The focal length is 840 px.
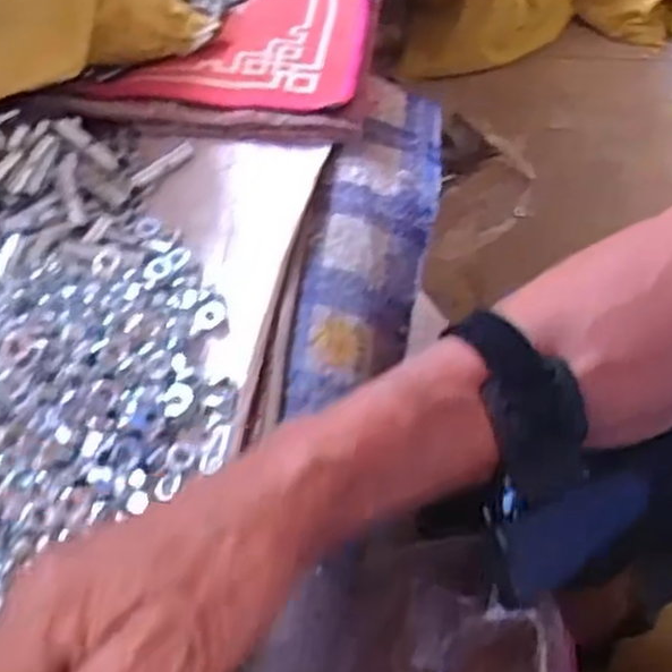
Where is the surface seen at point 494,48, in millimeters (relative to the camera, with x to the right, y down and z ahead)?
(239, -433, 1204)

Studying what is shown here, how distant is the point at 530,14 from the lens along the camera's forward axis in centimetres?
119.4

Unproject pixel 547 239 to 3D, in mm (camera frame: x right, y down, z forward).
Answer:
(279, -127, 1080)

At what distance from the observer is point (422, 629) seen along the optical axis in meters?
0.511

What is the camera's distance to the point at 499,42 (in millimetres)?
1199

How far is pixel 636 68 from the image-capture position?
4.059 feet

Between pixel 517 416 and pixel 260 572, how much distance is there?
0.107 meters

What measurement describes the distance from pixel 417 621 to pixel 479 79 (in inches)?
36.60

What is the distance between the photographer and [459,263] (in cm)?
106.2

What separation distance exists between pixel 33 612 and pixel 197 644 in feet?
0.163

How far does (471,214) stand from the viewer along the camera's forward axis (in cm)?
111.3

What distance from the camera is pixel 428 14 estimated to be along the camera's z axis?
1266mm

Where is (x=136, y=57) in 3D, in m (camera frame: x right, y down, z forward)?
(-0.132, -0.186, 0.552)

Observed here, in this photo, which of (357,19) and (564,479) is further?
(357,19)

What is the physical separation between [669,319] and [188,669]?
0.207 m

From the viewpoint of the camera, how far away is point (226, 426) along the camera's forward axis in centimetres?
42.2

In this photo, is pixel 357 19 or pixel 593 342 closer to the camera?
pixel 593 342

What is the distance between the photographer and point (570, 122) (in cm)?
118.8

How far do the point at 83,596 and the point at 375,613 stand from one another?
257mm

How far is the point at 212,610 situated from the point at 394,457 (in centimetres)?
7.7
